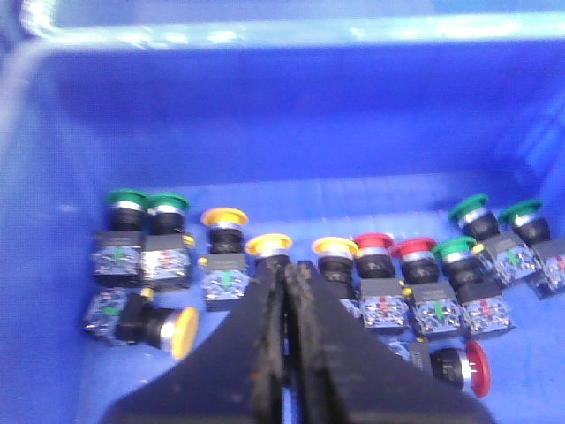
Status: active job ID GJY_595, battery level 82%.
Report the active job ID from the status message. The active job ID is GJY_595.
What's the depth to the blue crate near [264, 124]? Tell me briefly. 35cm, roughly.
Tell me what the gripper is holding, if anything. The gripper doesn't appear to be holding anything.
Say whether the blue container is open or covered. open at the top
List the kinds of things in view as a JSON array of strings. ["blue bin", "green push buttons", "yellow push buttons", "red push buttons", "black gripper"]
